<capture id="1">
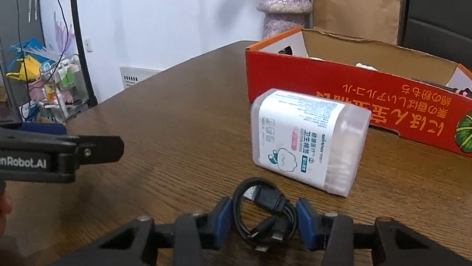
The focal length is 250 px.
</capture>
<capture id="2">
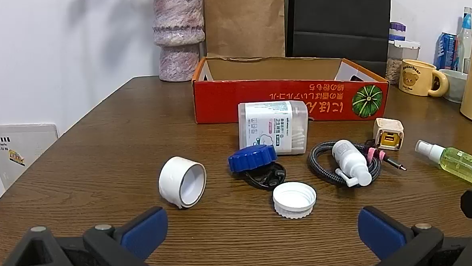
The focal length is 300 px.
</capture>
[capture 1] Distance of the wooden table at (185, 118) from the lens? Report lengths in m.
0.291 metres
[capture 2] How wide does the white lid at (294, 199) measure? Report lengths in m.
0.042 metres
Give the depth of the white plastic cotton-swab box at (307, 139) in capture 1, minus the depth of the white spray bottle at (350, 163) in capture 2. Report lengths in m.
-0.136 metres
